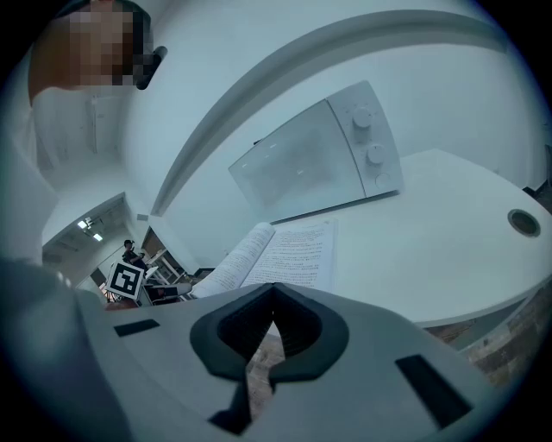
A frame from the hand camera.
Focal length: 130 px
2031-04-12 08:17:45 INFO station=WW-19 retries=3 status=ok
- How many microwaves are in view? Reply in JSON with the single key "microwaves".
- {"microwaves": 1}
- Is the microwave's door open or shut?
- Shut
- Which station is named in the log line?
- WW-19
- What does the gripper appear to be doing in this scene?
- Handling or reaching for a book
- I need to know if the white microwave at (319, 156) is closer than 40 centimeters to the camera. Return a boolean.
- True
